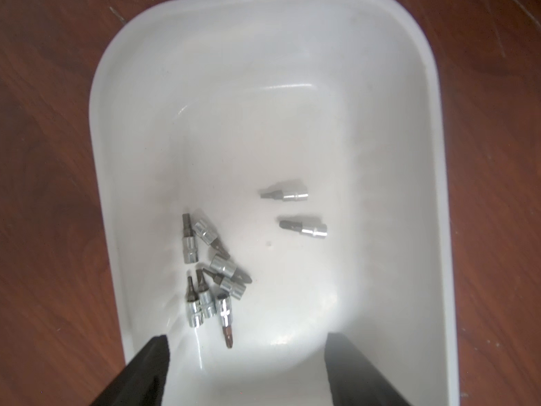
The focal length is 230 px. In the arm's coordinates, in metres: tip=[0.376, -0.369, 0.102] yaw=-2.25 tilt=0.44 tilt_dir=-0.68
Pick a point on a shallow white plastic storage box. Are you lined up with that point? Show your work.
Shallow white plastic storage box: pixel (246, 94)
Where the gripper would land: (250, 276)
Error right in the picture ≈ -0.002 m
Error up in the picture ≈ 0.128 m
Picture right, in the arm's axes = (cos(yaw), sin(yaw)) = (cos(-2.25), sin(-2.25)) = (-0.628, -0.778)
Picture up, in the arm's axes = (-sin(yaw), cos(yaw)) = (0.778, -0.628)
Move = error right × picture right + error up × picture up = -0.002 × (-0.628, -0.778) + 0.128 × (0.778, -0.628) = (0.101, -0.079) m
Goal = tip + move = (0.376, -0.369) + (0.101, -0.079) = (0.477, -0.448) m
Length of the move = √(0.101² + (-0.079)²) = 0.128 m
Lined up (within 0.02 m)? 0.128 ≥ 0.02, so no
